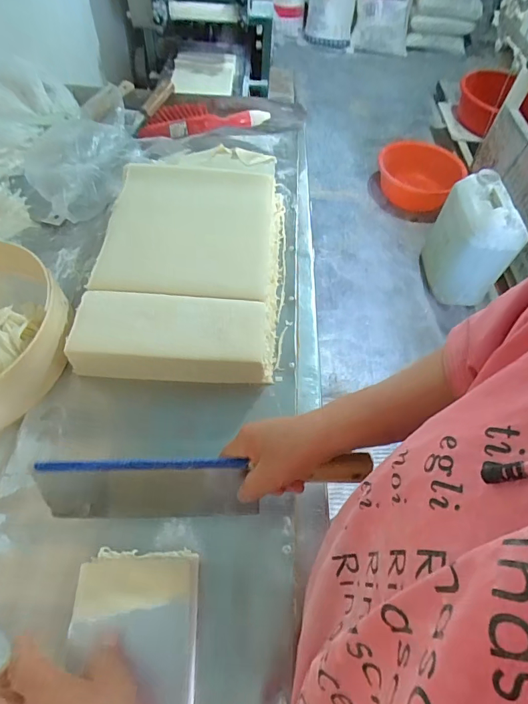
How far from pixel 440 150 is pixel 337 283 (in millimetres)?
924

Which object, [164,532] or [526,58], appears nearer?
[164,532]

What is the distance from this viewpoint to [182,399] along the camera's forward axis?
57.0 centimetres

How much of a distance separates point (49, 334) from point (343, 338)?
1180 millimetres

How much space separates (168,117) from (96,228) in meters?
0.32

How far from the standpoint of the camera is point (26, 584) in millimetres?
437

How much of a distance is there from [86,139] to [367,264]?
1226mm

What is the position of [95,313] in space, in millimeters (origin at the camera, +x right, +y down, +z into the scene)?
(-224, -51, 563)

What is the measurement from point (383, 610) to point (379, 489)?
8.3 centimetres

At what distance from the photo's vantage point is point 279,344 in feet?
2.02

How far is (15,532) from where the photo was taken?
46.5 centimetres

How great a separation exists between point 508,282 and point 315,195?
0.89 m

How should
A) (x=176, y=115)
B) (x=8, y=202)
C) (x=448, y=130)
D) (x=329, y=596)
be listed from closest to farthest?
1. (x=329, y=596)
2. (x=8, y=202)
3. (x=176, y=115)
4. (x=448, y=130)

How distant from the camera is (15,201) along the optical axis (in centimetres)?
77.0

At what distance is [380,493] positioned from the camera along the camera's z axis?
282 millimetres

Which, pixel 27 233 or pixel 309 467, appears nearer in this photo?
pixel 309 467

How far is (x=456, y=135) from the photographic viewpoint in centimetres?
209.9

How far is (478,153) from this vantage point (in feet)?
6.33

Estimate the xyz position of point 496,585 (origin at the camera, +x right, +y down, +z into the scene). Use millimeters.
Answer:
(86, 86, 157)

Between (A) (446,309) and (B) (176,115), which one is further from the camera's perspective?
(A) (446,309)

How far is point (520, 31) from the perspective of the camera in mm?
1793

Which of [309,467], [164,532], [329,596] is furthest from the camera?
[164,532]

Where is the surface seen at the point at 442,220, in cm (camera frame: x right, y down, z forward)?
(70.6, -52.0, 167.8)
